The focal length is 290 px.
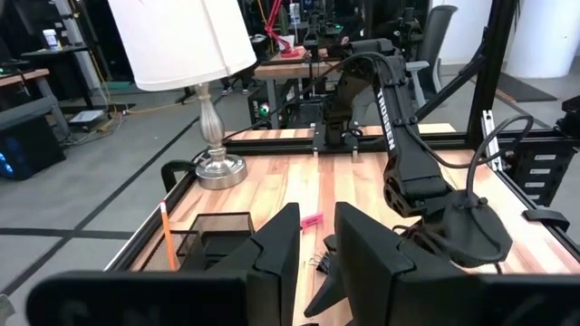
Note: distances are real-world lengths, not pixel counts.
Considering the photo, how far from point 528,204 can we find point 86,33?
14.635 ft

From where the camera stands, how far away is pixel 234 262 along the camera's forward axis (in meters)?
0.06

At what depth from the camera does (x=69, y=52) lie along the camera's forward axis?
3217 millimetres

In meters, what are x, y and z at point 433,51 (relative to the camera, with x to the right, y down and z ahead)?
(0.889, -0.720, 1.828)

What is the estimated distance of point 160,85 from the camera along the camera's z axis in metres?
0.54

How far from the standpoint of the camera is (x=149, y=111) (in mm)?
4121

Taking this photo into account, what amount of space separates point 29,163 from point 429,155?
3.42m

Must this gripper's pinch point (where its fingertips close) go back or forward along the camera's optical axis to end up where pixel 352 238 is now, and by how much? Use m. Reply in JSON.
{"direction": "back", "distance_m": 0.027}

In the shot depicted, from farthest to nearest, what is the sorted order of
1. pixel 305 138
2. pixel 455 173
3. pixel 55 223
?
pixel 55 223 → pixel 305 138 → pixel 455 173

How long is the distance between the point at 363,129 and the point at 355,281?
866mm

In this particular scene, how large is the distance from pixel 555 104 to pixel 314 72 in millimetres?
2954

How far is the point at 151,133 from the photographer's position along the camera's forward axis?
335.5 cm

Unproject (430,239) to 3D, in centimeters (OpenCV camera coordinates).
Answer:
(15.2, 8.1, 31.9)

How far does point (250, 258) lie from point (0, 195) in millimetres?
3396

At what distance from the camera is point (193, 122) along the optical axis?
11.661 ft

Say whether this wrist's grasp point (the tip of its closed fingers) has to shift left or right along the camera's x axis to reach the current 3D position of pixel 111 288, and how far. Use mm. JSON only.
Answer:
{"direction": "left", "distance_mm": 32}

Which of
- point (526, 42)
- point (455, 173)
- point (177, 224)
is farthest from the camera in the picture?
point (526, 42)

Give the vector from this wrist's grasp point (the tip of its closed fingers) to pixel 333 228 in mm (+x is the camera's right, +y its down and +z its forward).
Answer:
(68, 100, 447)

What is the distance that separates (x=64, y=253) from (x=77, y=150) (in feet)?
5.94

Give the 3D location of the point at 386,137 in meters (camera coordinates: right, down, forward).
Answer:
(0.134, -0.040, 0.415)

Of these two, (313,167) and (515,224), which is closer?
(515,224)

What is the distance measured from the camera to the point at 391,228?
536 mm

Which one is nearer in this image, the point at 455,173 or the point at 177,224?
the point at 177,224

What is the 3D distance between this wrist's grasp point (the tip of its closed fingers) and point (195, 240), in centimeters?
36.8

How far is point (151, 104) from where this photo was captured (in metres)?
4.37

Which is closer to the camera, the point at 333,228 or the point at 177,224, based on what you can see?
the point at 333,228

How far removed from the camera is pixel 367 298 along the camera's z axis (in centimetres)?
7.3
